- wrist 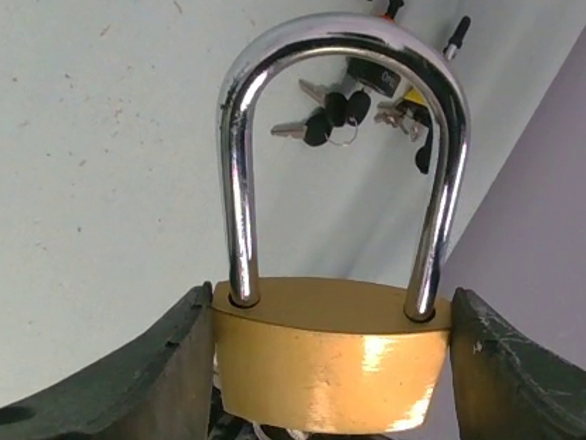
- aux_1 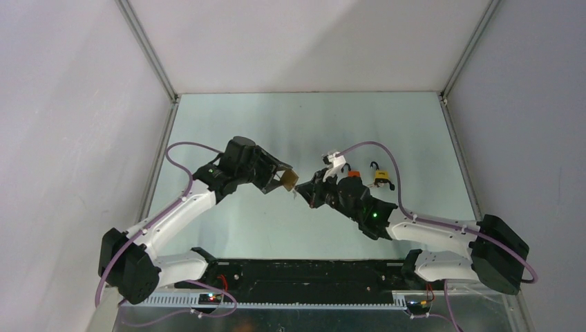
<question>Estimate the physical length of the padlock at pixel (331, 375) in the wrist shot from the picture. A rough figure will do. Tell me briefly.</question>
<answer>88 mm or so.</answer>
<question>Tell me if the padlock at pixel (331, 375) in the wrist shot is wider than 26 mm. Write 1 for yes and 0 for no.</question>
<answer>1</answer>
